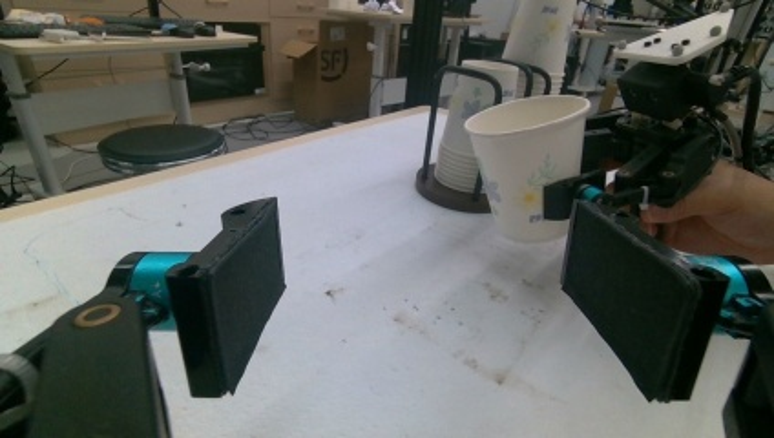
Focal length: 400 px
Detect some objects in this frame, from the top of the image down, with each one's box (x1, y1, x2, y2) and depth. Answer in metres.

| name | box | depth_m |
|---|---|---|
| brown cardboard box | [281, 20, 372, 124] | 2.695 |
| black metal cup holder | [414, 58, 551, 214] | 0.416 |
| black round stool | [97, 124, 226, 175] | 1.018 |

